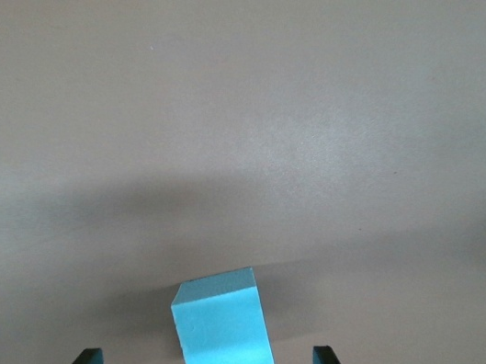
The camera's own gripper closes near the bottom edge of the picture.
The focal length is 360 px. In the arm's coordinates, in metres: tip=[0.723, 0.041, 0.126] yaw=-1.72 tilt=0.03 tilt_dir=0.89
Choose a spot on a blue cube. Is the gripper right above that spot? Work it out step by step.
Blue cube: pixel (219, 328)
Going straight down, the gripper lands at: (217, 301)
Gap right in the picture ≈ 0.001 m
Gap up in the picture ≈ -0.018 m
Picture right, in the arm's axes = (cos(yaw), sin(yaw)) = (cos(-1.72), sin(-1.72)) = (-0.149, -0.989)
Picture up, in the arm's axes = (-sin(yaw), cos(yaw)) = (0.989, -0.149)
Move = gap right × picture right + gap up × picture up = 0.001 × (-0.149, -0.989) + (-0.018) × (0.989, -0.149) = (-0.018, 0.002) m
New position = tip + move = (0.723, 0.041) + (-0.018, 0.002) = (0.705, 0.043) m
Distance to move = √((-0.018)² + 0.002²) = 0.018 m
Lined up (within 0.02 m)? 0.018 < 0.02, so yes
